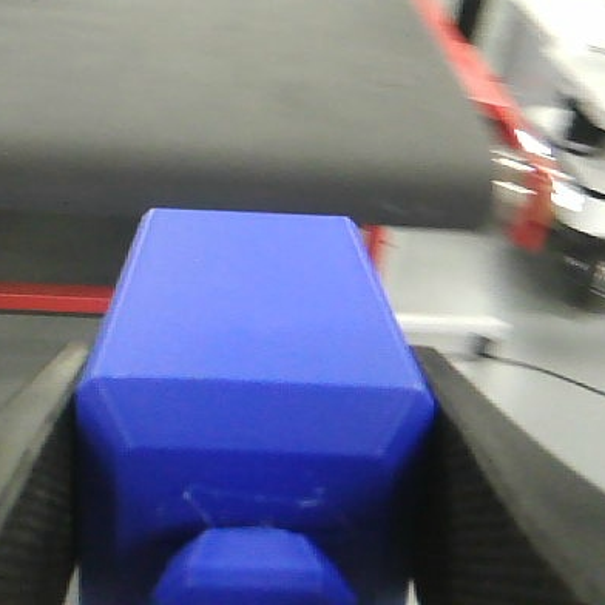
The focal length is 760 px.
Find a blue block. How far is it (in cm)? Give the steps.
Position in the image: (252, 392)
Edges: (77, 407), (432, 407)
Apparent span = 432 - 77 = 355 px
Actual span ≈ 4.5 cm
Distance = focal length × actual span / apparent span = 760 × 4.5 / 355 = 9.6 cm
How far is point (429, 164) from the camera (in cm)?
75.3
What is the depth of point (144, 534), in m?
0.09
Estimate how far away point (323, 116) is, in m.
0.83
